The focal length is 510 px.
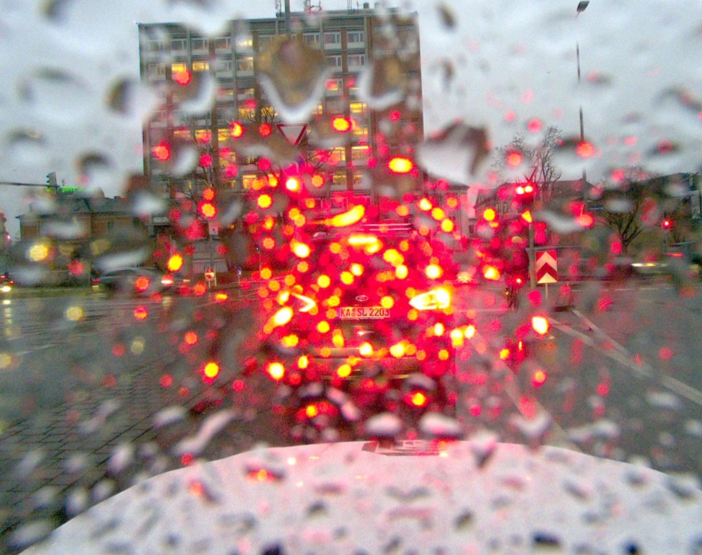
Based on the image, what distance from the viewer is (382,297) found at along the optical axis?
4.88 m

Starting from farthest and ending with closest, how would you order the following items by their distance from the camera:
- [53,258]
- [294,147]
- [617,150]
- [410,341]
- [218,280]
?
[53,258], [218,280], [294,147], [617,150], [410,341]

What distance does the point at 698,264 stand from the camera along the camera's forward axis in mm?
19074

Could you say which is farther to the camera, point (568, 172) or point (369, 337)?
point (568, 172)

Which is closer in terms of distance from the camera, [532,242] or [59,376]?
[59,376]

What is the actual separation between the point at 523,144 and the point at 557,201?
5.21 feet

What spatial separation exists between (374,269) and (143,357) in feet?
15.2

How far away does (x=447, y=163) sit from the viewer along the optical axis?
50.8ft

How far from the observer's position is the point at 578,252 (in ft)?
38.6

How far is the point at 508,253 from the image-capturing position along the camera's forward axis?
39.9 ft

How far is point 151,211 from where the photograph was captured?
80.9m

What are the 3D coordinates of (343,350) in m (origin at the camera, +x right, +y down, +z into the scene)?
(-0.05, 0.66, 4.84)

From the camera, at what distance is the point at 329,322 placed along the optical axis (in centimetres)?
487

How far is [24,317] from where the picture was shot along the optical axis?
55400mm

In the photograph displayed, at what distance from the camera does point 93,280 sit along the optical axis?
196 ft

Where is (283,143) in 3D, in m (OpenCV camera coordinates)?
(-1.61, -3.29, 12.74)

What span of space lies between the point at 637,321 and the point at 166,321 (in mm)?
24291

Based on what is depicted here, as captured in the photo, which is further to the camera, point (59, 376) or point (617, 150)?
point (617, 150)

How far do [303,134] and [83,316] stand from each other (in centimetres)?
5291

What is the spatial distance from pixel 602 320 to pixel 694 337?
382 cm

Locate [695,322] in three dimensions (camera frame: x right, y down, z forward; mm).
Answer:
(6407, 834, 9031)

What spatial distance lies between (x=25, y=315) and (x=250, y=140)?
52.8m

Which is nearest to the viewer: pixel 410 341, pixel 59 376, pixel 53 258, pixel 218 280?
pixel 410 341
